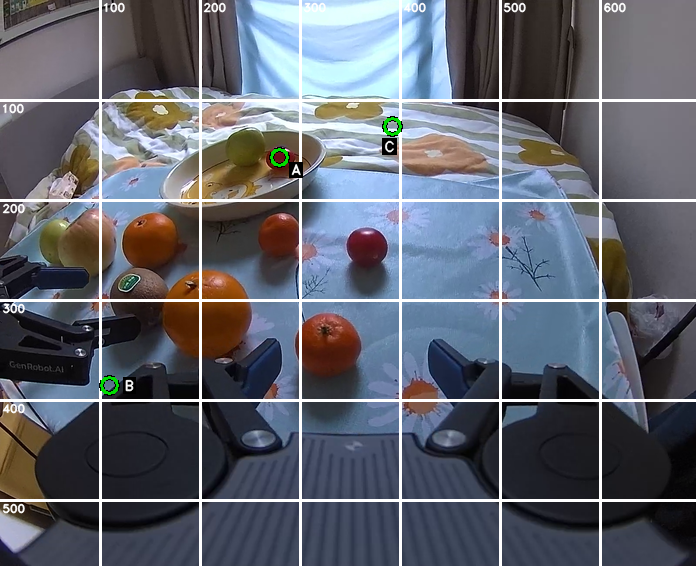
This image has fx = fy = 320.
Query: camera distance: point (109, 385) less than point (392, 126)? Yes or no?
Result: yes
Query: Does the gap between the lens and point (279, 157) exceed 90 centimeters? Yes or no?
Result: no
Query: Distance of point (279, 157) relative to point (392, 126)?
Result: about 72.3 centimeters
